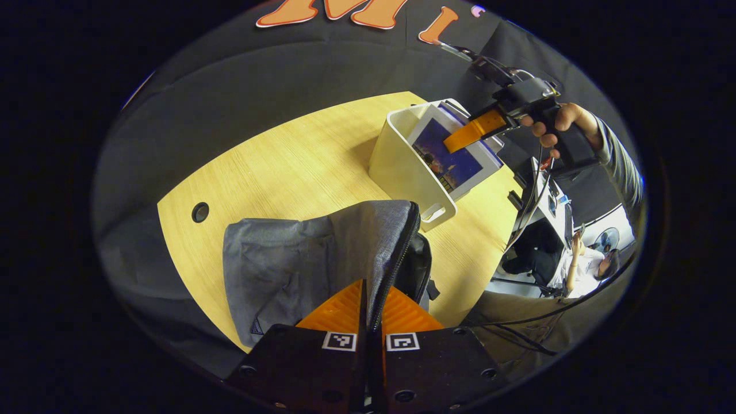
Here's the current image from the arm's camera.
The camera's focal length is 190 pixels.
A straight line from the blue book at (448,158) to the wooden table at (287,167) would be 36.9 cm long.
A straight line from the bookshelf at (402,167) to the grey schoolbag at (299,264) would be 29.1 cm long.
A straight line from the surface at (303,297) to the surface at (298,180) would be 29.5 cm long.
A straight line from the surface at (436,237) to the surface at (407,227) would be 34.6 cm long.
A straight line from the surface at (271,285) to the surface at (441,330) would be 31.8 cm long.
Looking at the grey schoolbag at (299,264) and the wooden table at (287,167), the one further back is the wooden table.
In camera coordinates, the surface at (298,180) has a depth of 41.4 cm.
